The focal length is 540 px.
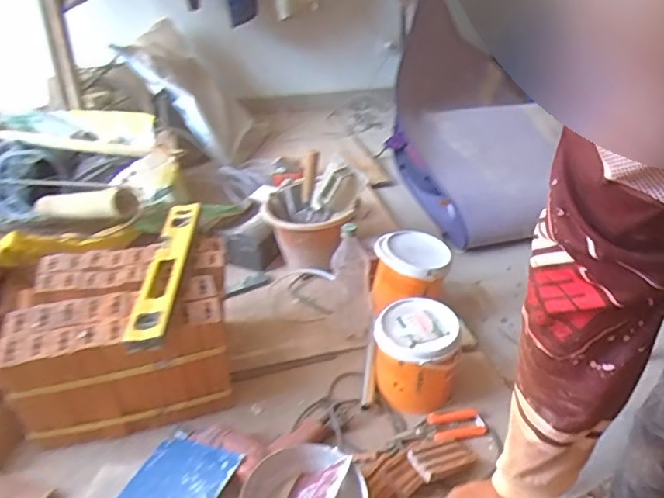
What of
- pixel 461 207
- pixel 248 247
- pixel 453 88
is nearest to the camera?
pixel 248 247

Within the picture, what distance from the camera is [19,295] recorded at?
109.6cm

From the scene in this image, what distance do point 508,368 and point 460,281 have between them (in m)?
0.34

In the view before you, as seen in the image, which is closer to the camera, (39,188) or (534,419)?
(534,419)

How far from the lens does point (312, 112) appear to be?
2.39 metres

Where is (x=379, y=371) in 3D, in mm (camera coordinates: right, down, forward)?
(91, 234, 1021)

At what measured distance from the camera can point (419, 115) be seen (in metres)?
1.88

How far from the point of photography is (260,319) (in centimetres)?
125.8

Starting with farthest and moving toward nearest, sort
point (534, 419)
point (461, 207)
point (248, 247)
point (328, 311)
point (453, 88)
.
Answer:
point (453, 88) > point (461, 207) > point (248, 247) > point (328, 311) > point (534, 419)

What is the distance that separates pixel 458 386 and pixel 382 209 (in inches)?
29.24

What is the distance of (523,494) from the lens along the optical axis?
466 millimetres

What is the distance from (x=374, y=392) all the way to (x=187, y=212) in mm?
543

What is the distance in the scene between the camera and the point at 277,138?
222.9 centimetres

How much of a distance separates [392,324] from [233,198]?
0.95 metres

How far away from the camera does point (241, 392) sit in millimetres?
1083

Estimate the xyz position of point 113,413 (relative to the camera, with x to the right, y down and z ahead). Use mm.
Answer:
(-384, 290, 970)

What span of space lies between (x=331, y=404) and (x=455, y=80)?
140.4 centimetres

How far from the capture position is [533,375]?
41.0 centimetres

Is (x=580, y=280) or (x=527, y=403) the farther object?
(x=527, y=403)

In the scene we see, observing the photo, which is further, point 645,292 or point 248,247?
point 248,247

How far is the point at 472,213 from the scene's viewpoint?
1598 millimetres

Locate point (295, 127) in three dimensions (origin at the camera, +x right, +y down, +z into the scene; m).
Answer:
(-0.151, -0.514, 2.288)

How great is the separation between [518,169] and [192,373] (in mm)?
1241
